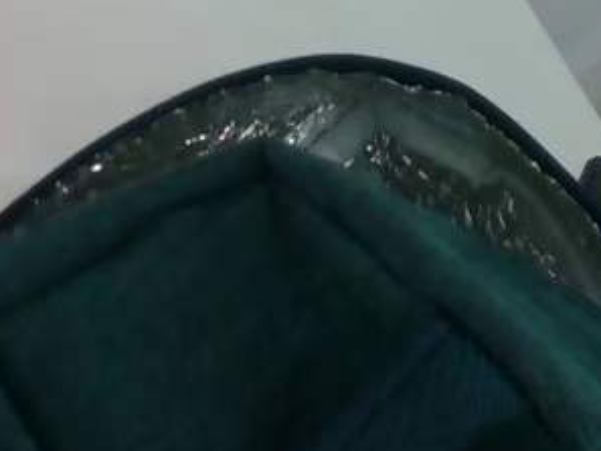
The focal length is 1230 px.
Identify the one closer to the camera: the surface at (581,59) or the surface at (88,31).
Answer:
the surface at (88,31)
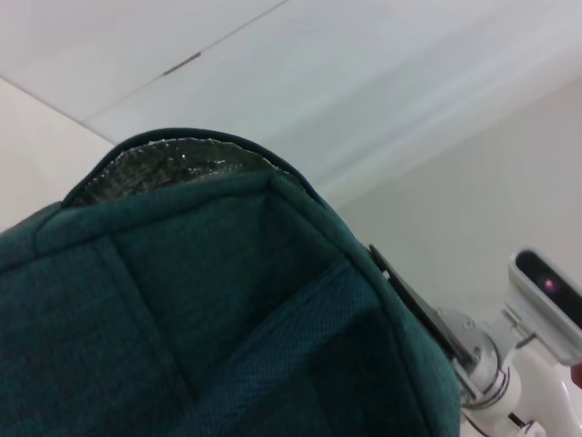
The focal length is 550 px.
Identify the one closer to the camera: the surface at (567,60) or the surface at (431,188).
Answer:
the surface at (567,60)
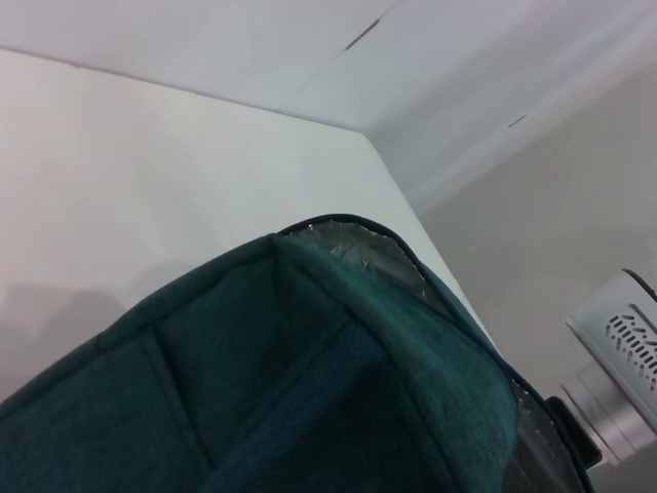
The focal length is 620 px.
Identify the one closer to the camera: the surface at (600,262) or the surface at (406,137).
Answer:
the surface at (406,137)
